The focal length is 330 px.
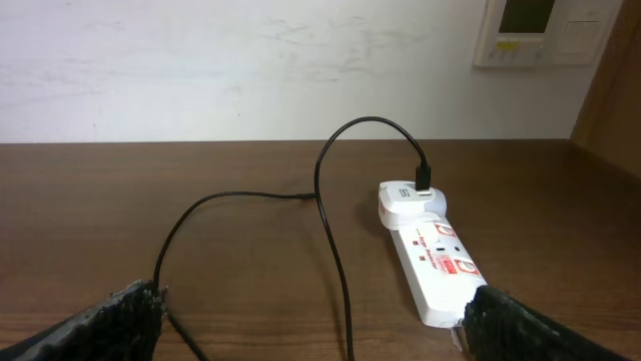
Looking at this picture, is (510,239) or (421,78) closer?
(510,239)

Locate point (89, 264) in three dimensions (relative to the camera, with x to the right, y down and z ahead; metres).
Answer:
(-0.236, 0.087, 0.334)

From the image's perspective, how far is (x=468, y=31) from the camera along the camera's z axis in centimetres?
54.6

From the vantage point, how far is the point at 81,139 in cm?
59.6

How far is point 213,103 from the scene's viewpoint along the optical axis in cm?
57.8

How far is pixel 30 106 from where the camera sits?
1.841 feet

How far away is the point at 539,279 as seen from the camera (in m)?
0.32

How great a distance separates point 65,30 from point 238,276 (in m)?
0.49

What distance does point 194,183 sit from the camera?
1.577 feet

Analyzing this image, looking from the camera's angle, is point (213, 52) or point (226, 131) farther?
point (226, 131)

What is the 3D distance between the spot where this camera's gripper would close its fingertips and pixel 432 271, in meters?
0.23

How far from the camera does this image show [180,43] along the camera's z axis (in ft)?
1.73

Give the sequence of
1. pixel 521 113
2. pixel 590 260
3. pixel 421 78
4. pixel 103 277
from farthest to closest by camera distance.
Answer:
pixel 521 113 → pixel 421 78 → pixel 590 260 → pixel 103 277

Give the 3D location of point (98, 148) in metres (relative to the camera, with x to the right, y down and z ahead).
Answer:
(-0.392, -0.055, 0.577)

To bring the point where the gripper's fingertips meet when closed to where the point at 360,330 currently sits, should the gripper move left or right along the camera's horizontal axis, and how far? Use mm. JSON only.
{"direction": "right", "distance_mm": 36}

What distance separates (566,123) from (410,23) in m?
0.39

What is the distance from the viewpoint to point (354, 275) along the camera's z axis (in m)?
0.33

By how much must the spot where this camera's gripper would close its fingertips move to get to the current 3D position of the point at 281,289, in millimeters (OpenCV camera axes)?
(-34, 69, 215)

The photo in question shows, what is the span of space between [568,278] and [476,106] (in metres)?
0.37

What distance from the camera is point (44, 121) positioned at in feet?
1.89

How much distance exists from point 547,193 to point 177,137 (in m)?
0.62

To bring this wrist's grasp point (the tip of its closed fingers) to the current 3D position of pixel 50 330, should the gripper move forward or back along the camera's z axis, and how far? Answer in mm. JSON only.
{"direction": "back", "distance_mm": 31}

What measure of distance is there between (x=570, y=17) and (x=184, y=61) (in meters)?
0.65

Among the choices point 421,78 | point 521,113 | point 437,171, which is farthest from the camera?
point 521,113

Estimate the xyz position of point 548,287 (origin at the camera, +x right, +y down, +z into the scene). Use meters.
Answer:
(0.226, 0.105, 0.315)

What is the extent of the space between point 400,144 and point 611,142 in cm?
36.9
